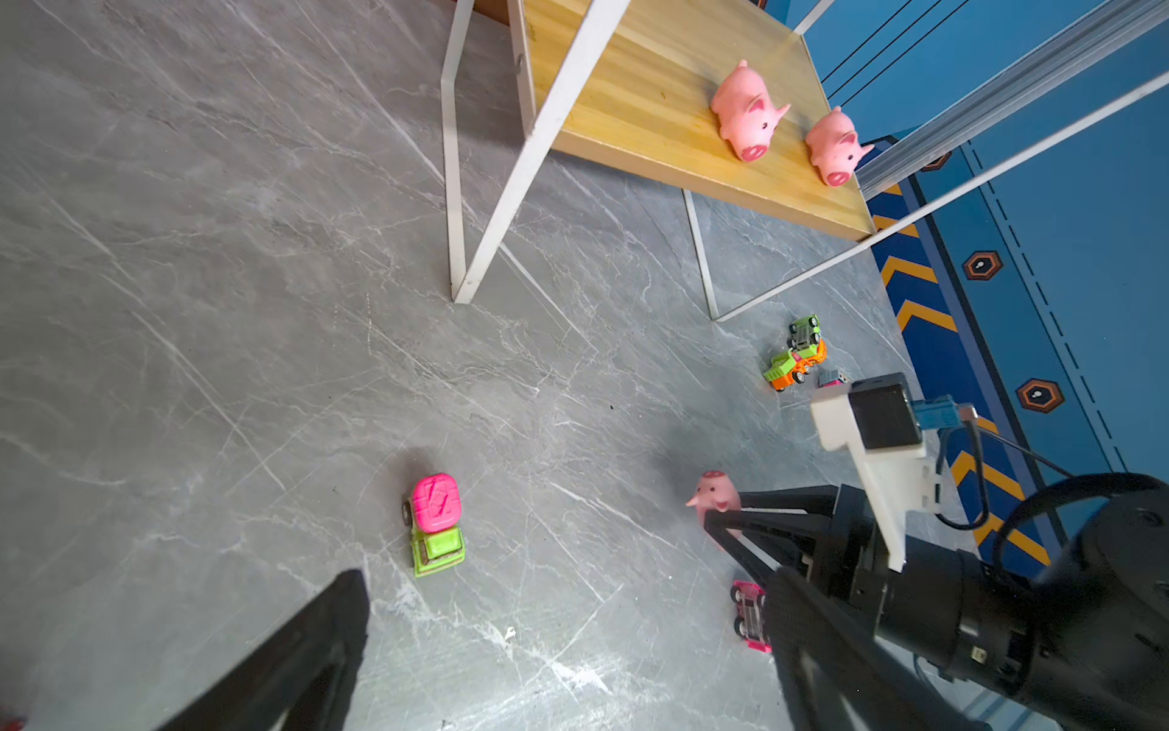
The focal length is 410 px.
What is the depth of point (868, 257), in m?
0.699
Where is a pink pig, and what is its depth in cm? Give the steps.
Pixel: (749, 115)
Edges: (719, 86), (771, 137)
Apparent size = √((771 - 719)² + (137 - 86)²) = 73 px
Actual size ≈ 4.1 cm
Distance from the camera = focal length · actual size / apparent size = 410 · 4.1 / 73 = 23.0 cm
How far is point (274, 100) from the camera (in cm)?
28.9
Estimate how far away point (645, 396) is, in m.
0.372
